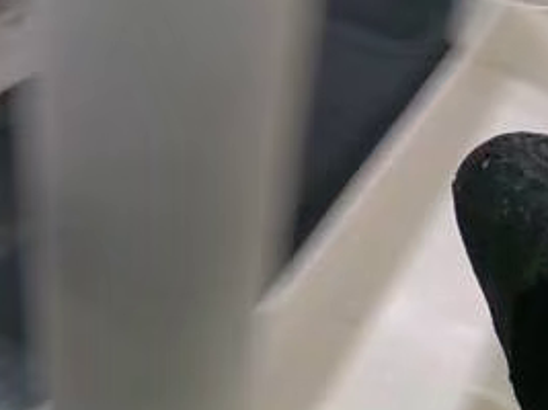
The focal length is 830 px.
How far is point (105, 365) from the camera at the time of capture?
12.0 cm

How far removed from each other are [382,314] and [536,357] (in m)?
0.199

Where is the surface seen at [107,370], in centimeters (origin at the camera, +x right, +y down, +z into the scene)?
(-2.4, 2.4, 12.0)

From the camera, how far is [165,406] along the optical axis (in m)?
0.124

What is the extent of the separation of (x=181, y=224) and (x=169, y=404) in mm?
30

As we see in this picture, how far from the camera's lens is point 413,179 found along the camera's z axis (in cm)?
33.3

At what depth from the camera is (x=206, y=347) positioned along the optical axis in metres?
0.121

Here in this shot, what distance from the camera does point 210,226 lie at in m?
0.111

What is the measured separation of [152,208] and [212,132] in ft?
0.041

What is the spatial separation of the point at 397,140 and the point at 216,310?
0.872ft

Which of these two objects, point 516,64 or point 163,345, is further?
point 516,64

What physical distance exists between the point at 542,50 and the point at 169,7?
0.326 meters

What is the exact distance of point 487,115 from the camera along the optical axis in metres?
0.375

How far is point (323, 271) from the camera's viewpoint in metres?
0.282

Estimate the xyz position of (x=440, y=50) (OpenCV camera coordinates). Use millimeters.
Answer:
(84, -80, 439)

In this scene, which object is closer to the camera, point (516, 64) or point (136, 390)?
point (136, 390)

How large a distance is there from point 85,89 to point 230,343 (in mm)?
44

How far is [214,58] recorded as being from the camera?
3.95 inches

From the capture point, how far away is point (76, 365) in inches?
4.81

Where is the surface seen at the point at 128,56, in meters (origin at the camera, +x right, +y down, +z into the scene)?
(-0.017, -0.018, 0.098)
